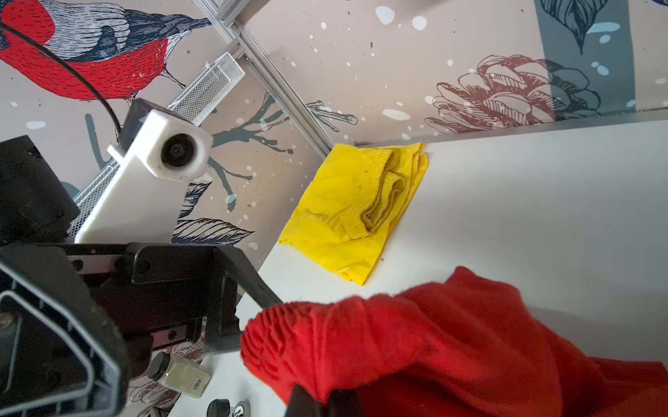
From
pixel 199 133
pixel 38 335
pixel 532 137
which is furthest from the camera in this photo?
pixel 532 137

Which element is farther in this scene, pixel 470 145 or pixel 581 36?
pixel 470 145

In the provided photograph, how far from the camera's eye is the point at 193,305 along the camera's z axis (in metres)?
0.195

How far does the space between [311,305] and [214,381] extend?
0.589m

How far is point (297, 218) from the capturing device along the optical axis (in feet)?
2.127

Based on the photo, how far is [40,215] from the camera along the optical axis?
17.1 centimetres

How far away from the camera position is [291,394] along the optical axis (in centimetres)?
7.3

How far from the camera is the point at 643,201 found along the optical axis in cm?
32.1

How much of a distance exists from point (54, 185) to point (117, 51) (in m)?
0.498

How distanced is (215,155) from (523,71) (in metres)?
0.626

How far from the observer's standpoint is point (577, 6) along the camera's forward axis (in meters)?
0.352

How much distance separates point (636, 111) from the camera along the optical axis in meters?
0.400

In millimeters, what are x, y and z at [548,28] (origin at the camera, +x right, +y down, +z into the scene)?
(291, -230, 384)

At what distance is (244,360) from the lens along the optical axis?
0.306 ft

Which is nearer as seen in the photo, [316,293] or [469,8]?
[469,8]

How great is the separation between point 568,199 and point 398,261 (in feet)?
0.770

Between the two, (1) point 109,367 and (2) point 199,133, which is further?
(2) point 199,133

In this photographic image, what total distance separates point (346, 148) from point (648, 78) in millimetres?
490

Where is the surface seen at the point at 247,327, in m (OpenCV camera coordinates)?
(-0.029, 0.037, 0.096)

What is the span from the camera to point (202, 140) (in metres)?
0.169

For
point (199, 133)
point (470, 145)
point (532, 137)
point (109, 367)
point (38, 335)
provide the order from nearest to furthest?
point (109, 367)
point (38, 335)
point (199, 133)
point (532, 137)
point (470, 145)

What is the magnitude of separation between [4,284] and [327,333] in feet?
0.408

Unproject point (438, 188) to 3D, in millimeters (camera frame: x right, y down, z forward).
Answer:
(182, -34, 503)
